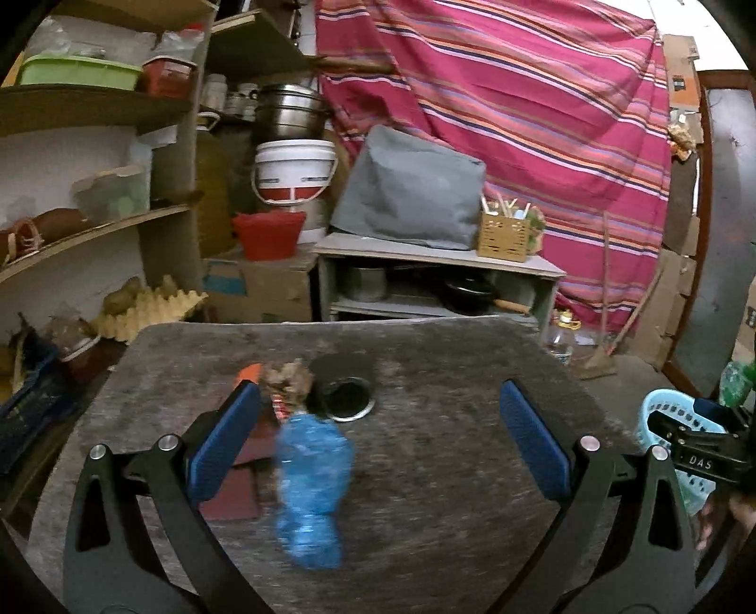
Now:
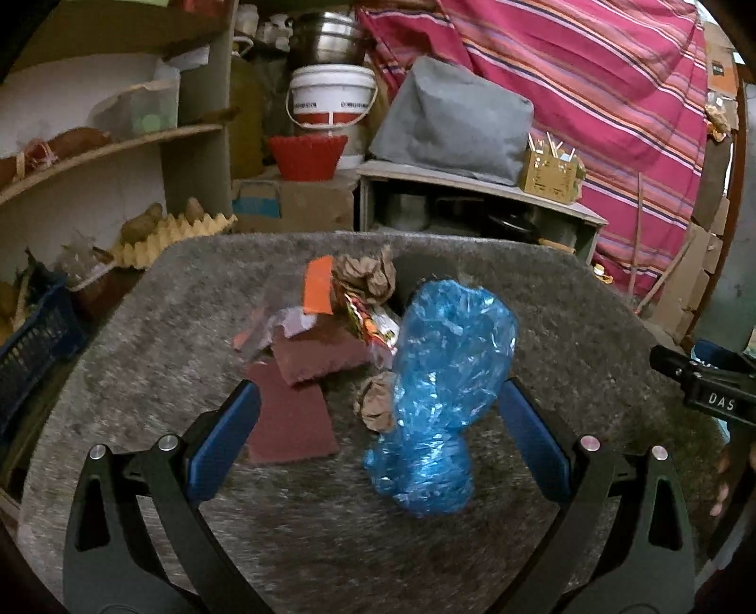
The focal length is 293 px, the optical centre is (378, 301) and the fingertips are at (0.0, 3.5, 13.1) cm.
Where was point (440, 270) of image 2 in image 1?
[365, 362]
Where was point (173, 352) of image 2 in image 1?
[147, 432]
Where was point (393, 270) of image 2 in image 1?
[308, 375]
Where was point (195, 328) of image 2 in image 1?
[163, 413]
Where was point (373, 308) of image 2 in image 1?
[295, 406]
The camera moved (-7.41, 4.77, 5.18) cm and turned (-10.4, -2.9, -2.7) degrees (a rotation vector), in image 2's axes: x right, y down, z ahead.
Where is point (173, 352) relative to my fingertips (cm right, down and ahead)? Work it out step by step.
Match in image 1: (147, 432)
Lens distortion: too large to triangulate
Depth ~ 21.7 cm
Right of the camera ~ -18.7 cm
Down from the camera ~ 4.7 cm
From the fingertips = (right, down, depth) - fingertips = (-18.7, 4.7, 21.7) - (0.0, 3.5, 13.1) = (-18.7, 1.2, 8.6) cm
Between the fingers? no
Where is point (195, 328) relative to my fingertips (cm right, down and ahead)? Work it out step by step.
Match in image 1: (163, 413)
Lens distortion: too large to triangulate
Depth ~ 24.7 cm
Right of the camera ~ -17.9 cm
Down from the camera ~ 2.6 cm
From the fingertips = (right, down, depth) - fingertips = (-17.9, 2.6, 24.7) - (0.0, 3.5, 13.1) = (-17.9, -0.9, 11.6) cm
Between the fingers? no
